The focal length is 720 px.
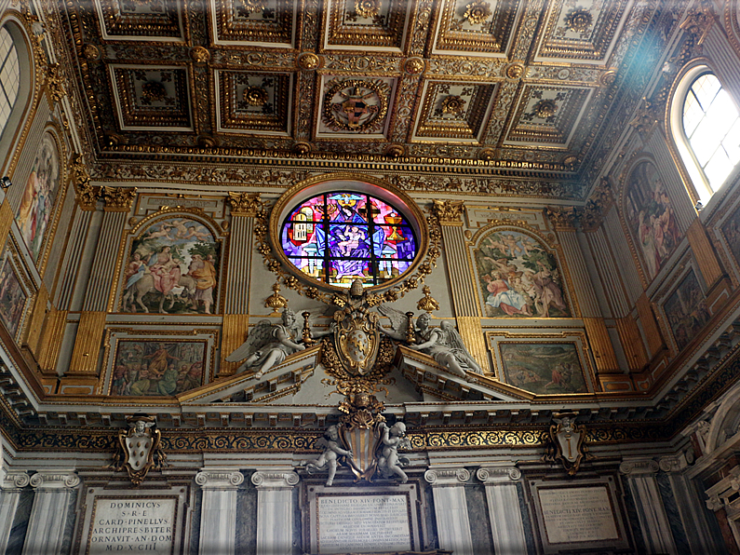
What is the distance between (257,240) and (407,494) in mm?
5095

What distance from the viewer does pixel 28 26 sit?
32.3ft

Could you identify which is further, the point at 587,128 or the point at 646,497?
the point at 587,128

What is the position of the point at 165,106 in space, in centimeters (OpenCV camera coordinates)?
(-368, -307, 1291)

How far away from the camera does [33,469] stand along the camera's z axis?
952 centimetres

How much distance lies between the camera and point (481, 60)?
12.4 meters

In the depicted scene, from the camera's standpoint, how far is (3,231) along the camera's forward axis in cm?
901

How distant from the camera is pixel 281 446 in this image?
10.1 m

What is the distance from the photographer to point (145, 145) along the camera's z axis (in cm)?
1329

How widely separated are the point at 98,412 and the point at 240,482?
216cm

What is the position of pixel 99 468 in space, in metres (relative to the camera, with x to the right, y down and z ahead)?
(-3.65, 2.58, 9.66)

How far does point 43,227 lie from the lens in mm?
10822

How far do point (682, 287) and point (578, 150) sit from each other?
13.7 feet

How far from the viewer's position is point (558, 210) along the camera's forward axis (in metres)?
13.6

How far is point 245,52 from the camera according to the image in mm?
12084

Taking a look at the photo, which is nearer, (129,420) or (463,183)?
(129,420)

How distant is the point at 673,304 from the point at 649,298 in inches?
27.0

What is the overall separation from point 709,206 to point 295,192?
694 cm

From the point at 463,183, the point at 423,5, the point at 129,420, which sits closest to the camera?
the point at 129,420

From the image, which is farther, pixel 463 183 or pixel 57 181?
pixel 463 183

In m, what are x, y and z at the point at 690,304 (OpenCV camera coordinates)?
(4.66, 0.39, 10.39)

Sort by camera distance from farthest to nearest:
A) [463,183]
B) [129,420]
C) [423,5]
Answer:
[463,183] → [423,5] → [129,420]

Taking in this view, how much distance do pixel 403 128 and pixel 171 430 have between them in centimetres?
695
